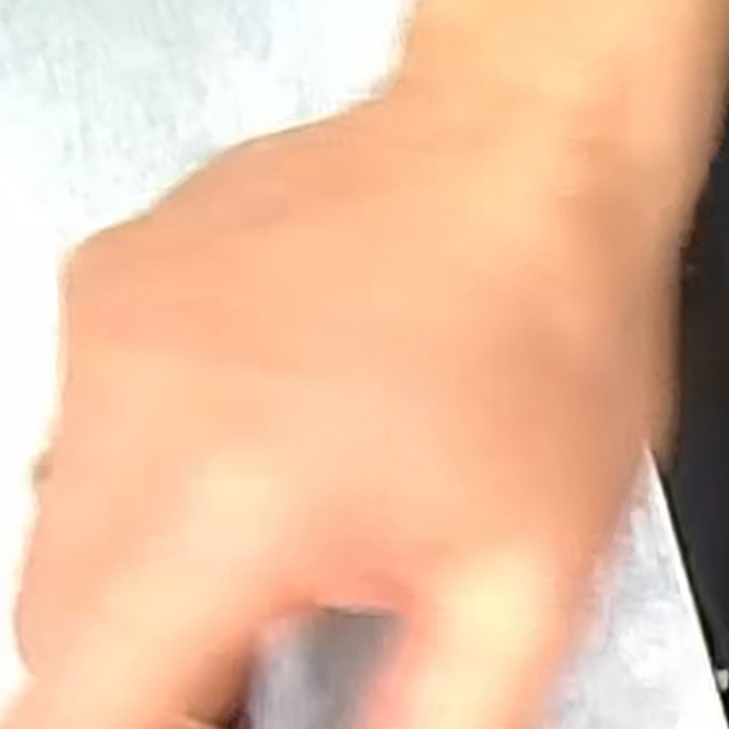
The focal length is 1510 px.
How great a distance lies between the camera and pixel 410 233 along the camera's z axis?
22.5cm

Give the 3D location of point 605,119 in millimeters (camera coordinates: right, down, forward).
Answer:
(39, -39, 238)

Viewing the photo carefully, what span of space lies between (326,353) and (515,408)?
28mm

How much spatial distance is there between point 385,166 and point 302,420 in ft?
0.162

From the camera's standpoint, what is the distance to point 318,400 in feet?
0.691

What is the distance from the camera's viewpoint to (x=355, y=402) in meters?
0.210

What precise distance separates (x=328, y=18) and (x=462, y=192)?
159 millimetres

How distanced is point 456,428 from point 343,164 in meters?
0.053

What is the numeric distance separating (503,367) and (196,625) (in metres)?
0.055

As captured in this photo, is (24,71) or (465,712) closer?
(465,712)

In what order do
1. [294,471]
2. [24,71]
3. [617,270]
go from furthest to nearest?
[24,71], [617,270], [294,471]

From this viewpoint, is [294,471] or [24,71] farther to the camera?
[24,71]

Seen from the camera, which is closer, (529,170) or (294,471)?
(294,471)

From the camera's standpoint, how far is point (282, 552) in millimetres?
209

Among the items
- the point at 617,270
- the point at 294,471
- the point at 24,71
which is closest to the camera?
the point at 294,471

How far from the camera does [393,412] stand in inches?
8.28

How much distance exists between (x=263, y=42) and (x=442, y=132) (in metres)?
0.145

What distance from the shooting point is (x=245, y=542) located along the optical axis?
0.679 ft

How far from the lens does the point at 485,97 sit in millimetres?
241

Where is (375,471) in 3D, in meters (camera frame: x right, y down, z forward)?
(0.002, 0.015, 0.210)

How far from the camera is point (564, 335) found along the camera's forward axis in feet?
0.727

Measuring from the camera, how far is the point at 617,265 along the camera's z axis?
230 mm

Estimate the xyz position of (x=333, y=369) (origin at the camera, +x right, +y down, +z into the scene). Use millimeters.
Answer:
(-4, 1, 213)
